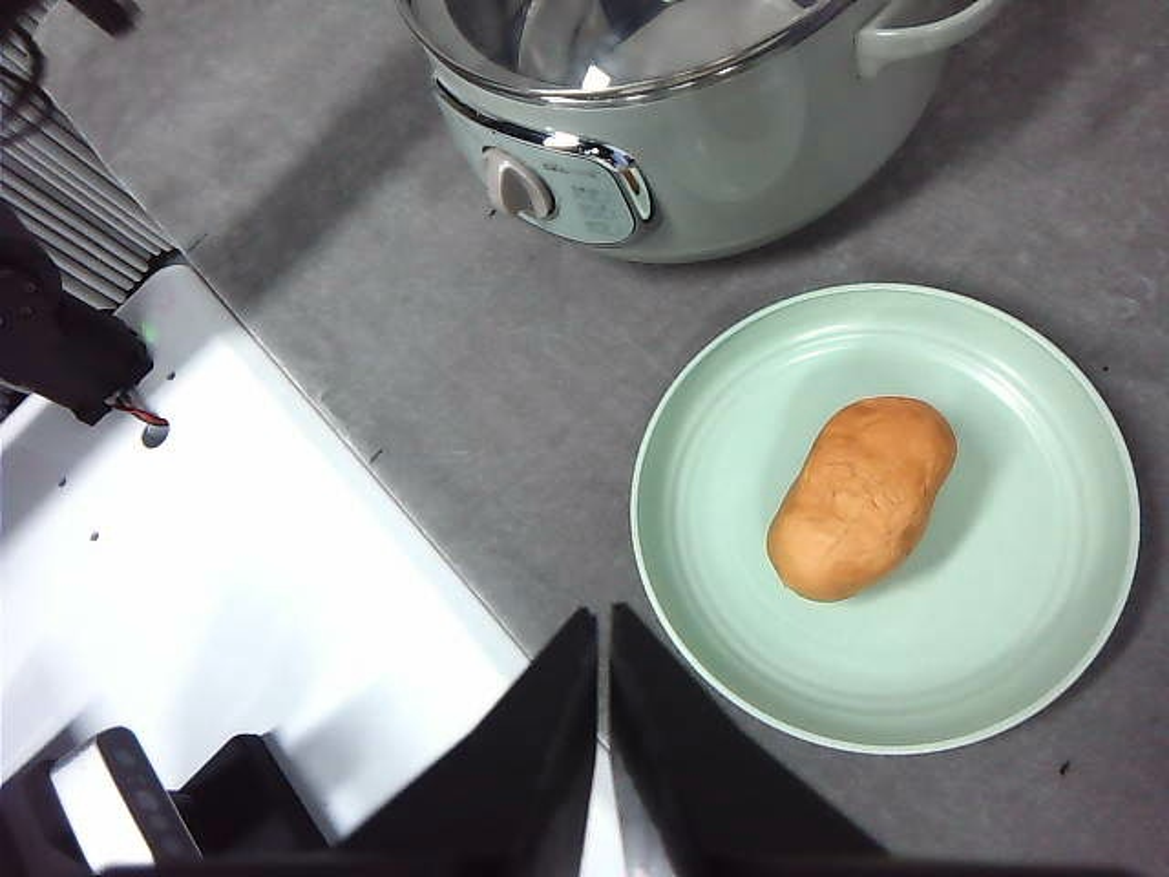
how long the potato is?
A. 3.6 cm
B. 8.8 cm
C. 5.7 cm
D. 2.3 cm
B
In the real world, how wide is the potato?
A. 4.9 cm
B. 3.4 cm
A
